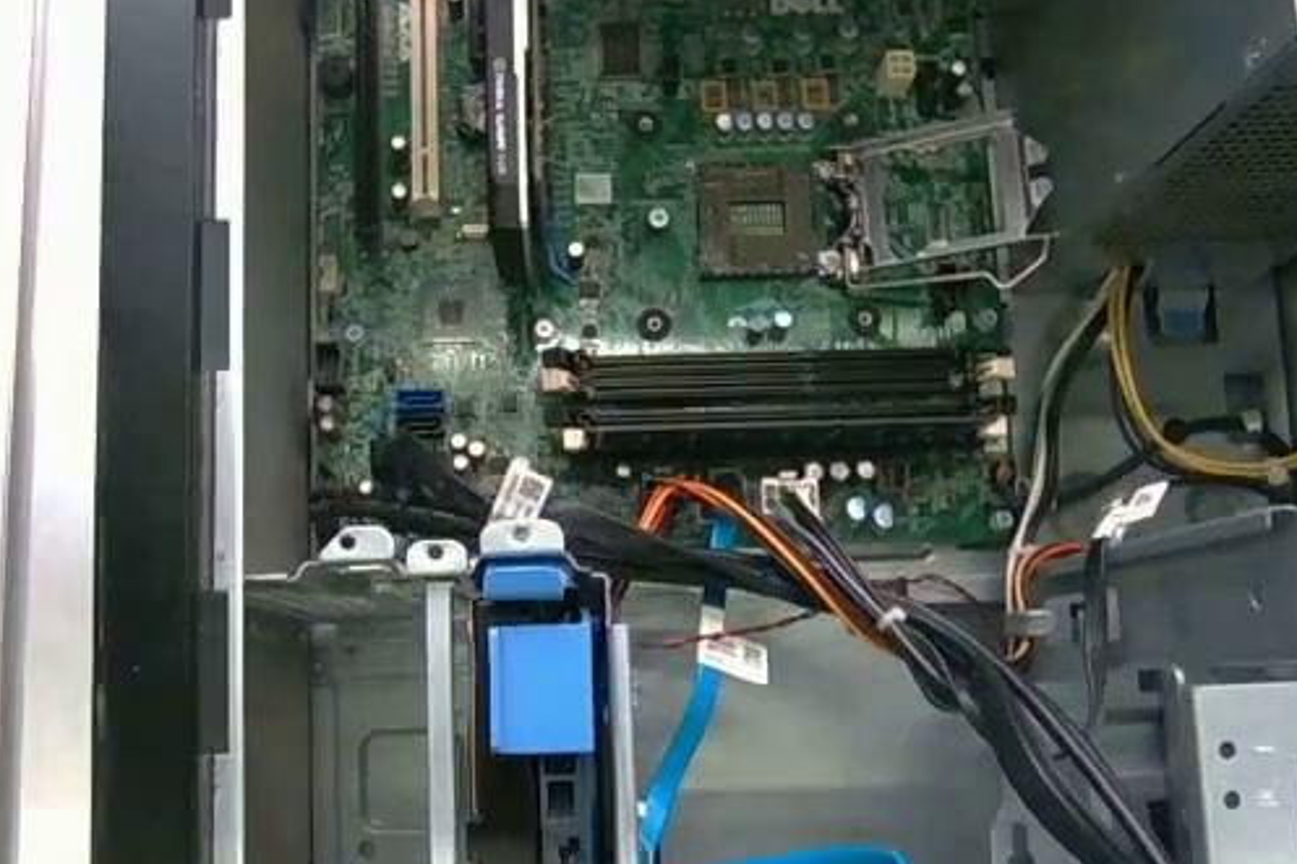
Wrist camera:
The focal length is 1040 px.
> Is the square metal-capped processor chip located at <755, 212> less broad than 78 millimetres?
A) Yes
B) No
A
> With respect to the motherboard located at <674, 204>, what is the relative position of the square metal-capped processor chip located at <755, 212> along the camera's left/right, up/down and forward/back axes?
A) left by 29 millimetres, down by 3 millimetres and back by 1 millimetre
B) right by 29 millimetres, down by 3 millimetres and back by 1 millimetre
B
